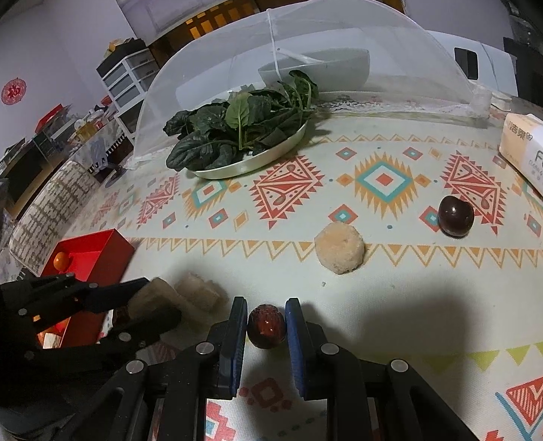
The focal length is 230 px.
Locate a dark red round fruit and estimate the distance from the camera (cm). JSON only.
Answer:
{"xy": [266, 326], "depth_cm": 10.7}

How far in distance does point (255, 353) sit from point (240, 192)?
15.8cm

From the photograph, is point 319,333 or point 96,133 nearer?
point 319,333

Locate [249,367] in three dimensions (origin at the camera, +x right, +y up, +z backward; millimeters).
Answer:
(-12, -84, -113)

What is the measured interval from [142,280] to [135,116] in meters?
1.569

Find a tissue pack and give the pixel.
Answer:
[537, 158]

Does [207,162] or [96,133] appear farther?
[96,133]

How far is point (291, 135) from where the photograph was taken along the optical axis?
234 mm

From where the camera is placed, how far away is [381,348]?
0.098 metres

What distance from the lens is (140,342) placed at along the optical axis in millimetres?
102

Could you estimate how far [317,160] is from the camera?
23.0cm

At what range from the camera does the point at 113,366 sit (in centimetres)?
7.6

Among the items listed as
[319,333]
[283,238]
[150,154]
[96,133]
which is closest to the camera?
[319,333]

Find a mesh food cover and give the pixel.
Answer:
[304,41]

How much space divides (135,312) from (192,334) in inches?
1.75

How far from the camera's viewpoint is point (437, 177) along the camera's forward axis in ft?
0.541

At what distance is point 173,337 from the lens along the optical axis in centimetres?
14.0

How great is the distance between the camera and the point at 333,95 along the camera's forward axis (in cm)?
27.8

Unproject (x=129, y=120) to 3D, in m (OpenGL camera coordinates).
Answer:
(-0.970, 0.728, -1.278)

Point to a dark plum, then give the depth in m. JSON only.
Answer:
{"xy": [456, 215], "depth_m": 0.114}

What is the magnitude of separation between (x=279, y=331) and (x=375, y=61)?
1.195 feet
